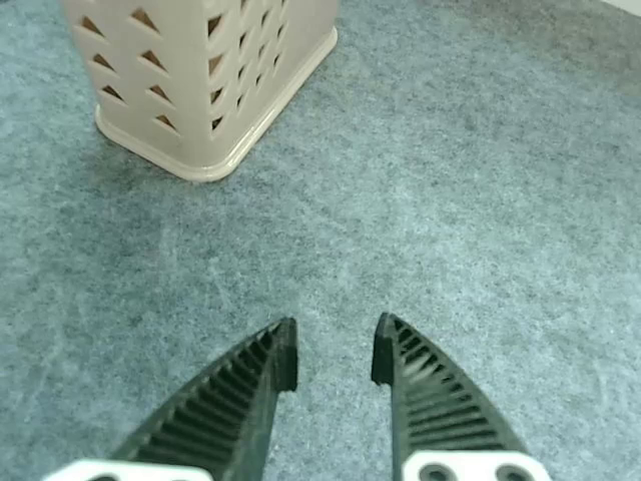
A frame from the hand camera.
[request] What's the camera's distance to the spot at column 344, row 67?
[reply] ~26.4 cm
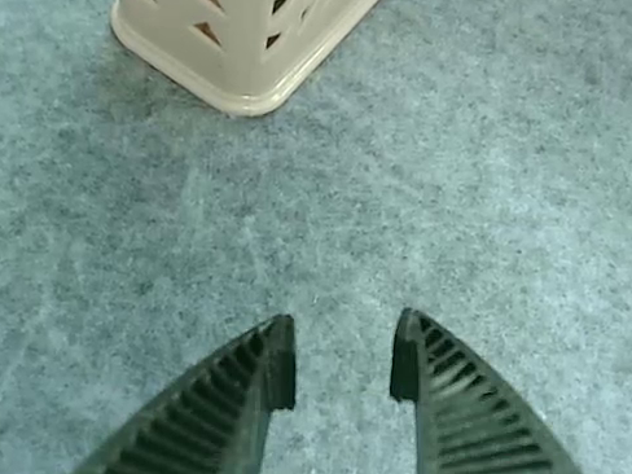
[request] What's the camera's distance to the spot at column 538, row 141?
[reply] ~22.6 cm
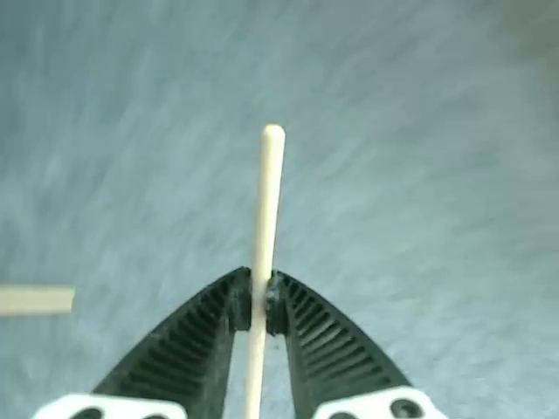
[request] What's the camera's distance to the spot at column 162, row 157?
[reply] ~18.7 cm
